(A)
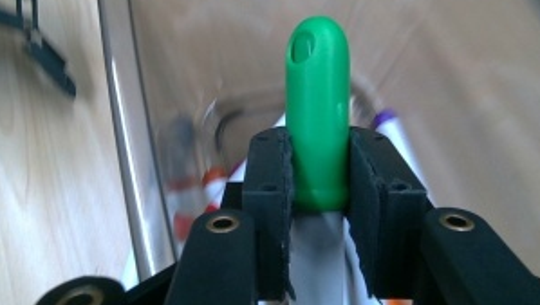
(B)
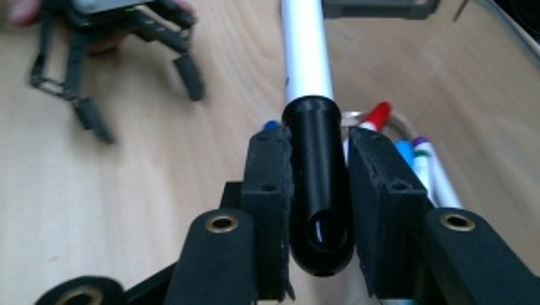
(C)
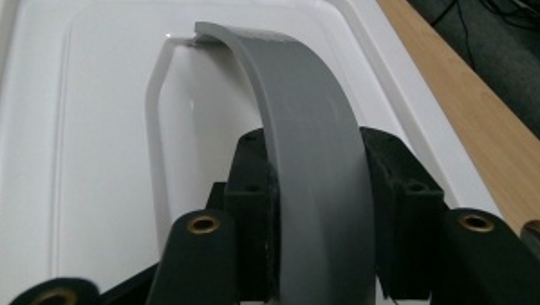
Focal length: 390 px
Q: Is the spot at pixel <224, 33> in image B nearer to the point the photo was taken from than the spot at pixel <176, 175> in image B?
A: No
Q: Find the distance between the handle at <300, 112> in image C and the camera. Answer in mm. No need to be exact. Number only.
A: 90
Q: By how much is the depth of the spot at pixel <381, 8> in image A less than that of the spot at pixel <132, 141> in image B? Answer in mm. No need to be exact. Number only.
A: 101
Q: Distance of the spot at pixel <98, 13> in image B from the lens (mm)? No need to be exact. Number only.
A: 249
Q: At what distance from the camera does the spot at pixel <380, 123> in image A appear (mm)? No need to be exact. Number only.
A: 248
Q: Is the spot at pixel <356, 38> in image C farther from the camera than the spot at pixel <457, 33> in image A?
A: Yes
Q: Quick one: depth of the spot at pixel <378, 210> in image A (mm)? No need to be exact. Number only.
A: 74
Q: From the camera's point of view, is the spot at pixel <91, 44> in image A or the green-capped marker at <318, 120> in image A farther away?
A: spot at pixel <91, 44> in image A
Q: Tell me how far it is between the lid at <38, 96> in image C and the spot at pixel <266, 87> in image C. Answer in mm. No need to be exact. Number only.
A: 140
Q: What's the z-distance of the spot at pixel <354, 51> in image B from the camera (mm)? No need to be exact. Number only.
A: 310
